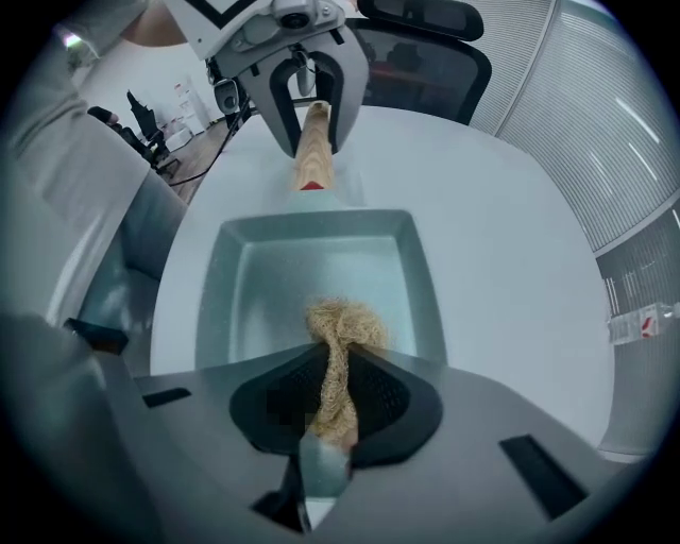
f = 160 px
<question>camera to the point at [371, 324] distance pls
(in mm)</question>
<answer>115</answer>
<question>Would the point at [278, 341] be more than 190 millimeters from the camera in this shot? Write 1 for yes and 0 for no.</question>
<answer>0</answer>
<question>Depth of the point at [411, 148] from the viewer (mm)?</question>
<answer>216</answer>
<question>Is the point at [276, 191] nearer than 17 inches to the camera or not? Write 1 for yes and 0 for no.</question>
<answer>1</answer>
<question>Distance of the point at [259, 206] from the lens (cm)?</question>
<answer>17.2</answer>
